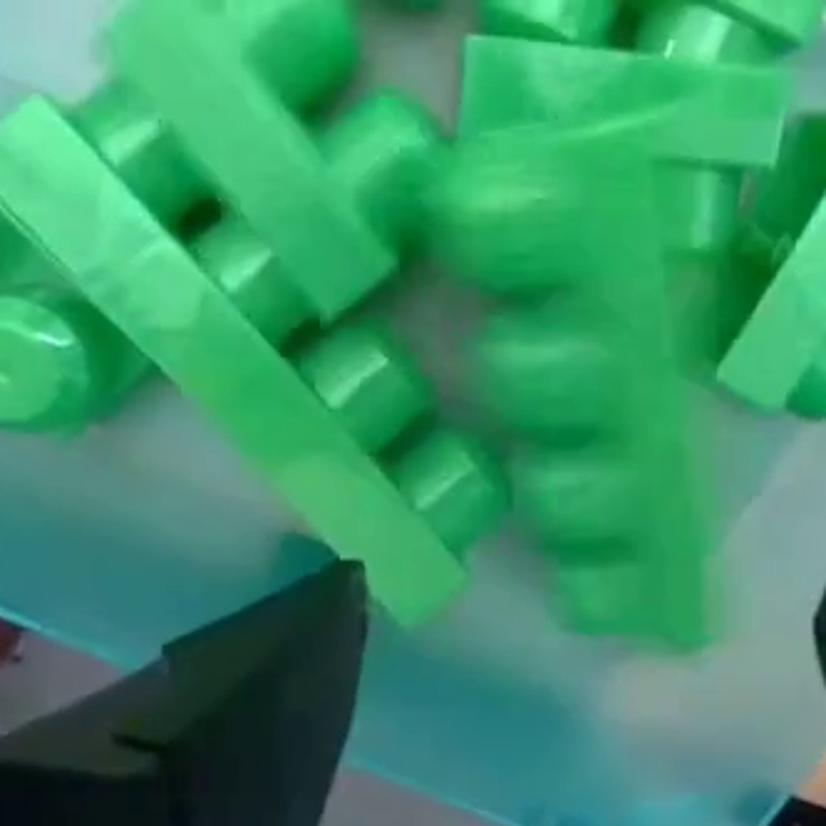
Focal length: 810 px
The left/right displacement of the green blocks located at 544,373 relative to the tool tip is 7mm to the left.
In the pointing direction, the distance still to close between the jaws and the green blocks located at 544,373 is 42mm.
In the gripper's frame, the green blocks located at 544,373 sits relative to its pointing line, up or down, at 18mm up.
